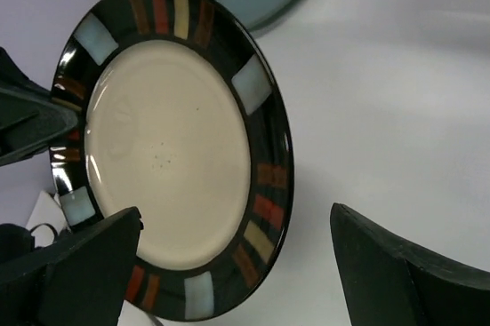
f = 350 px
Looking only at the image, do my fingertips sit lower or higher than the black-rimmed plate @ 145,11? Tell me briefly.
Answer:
In the image, the fingertips appear lower than the black-rimmed plate @ 145,11.
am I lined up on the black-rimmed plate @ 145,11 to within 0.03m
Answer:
nope
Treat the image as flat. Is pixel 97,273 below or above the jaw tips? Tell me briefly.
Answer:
Pixel 97,273 appears below the jaw tips in the image.
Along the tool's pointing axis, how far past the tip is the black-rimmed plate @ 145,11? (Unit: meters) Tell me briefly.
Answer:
For the fingertips to be even with the black-rimmed plate @ 145,11, the arm must advance 0.137m.
